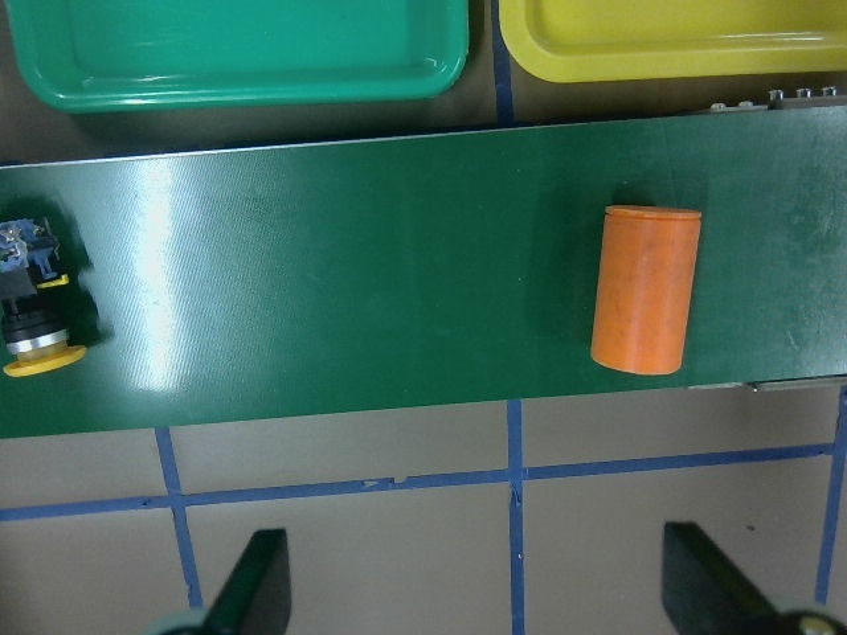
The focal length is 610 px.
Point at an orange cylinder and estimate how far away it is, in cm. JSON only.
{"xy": [649, 257], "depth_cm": 30.4}
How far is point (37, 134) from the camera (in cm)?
37.2
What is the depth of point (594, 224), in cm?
33.1
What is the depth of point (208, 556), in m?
0.46
